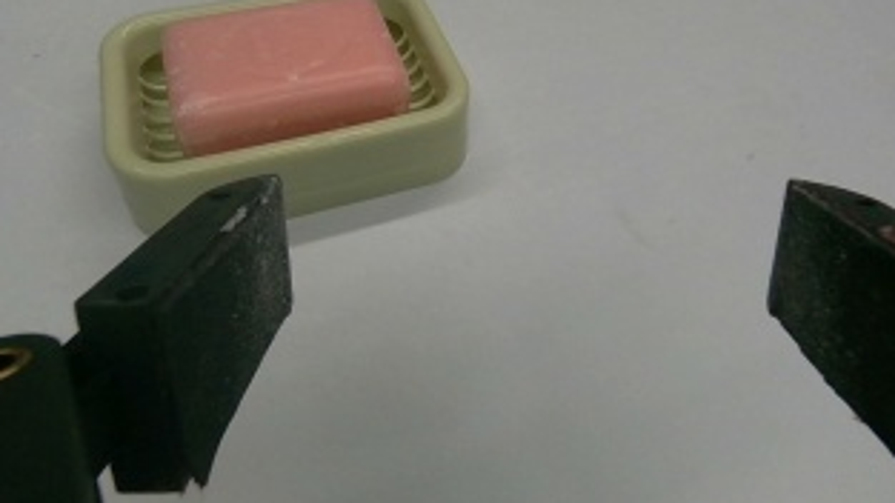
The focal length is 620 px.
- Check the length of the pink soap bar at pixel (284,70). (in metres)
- 0.073 meters
